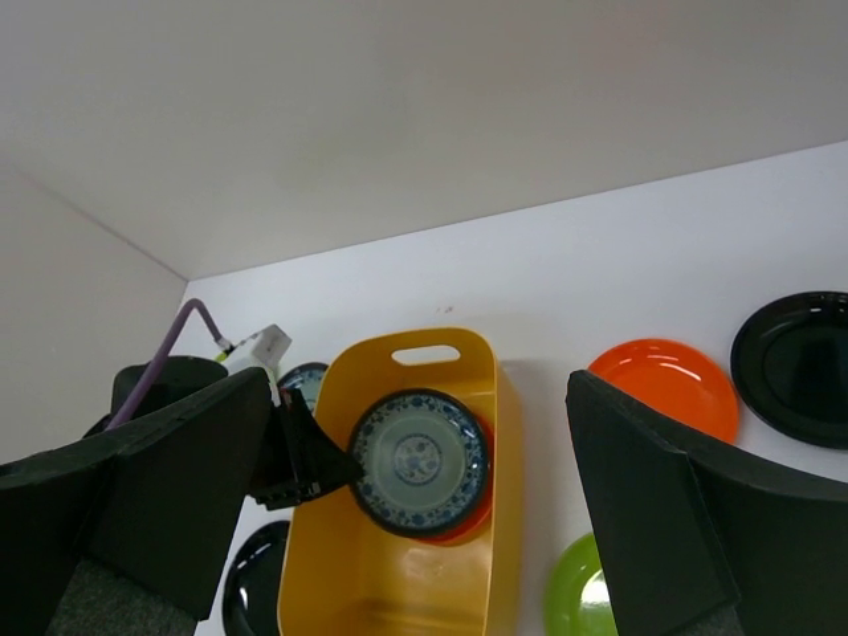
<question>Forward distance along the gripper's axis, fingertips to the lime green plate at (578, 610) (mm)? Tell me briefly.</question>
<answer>Something like 13 mm.</answer>
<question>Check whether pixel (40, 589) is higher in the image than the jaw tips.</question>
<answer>No.</answer>
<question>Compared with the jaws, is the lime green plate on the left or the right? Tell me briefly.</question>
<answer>Easy: right.</answer>
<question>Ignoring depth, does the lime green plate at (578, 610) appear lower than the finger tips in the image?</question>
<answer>Yes.</answer>
